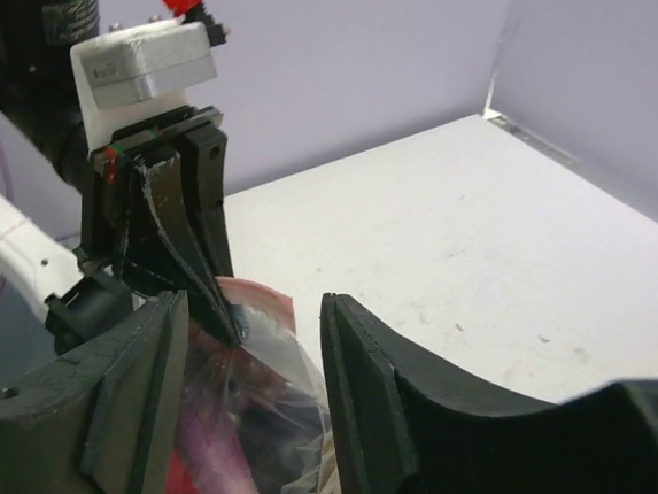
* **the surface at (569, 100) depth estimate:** 859 mm
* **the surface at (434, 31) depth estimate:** 848 mm
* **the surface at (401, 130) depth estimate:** 951 mm
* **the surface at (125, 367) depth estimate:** 83 mm
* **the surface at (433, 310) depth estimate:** 640 mm
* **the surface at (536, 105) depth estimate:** 922 mm
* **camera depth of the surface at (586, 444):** 38 mm
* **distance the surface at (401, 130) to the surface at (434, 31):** 179 mm
